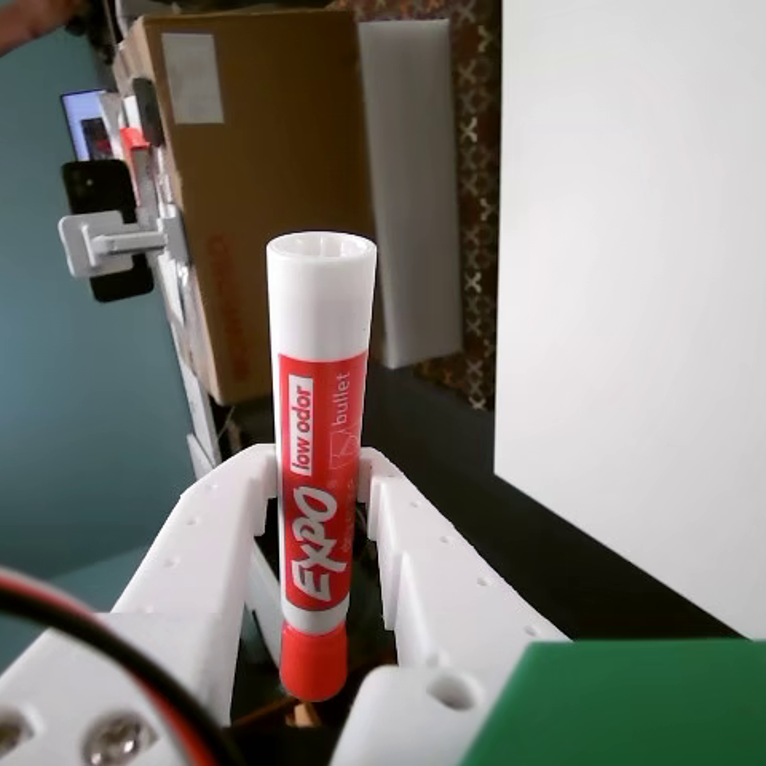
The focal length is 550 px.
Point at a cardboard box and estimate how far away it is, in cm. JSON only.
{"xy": [257, 88], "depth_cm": 62.8}
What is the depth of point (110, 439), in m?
3.286
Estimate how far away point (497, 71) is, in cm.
63.0
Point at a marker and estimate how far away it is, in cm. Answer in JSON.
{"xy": [318, 597], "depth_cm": 15.5}
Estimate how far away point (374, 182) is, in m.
0.706
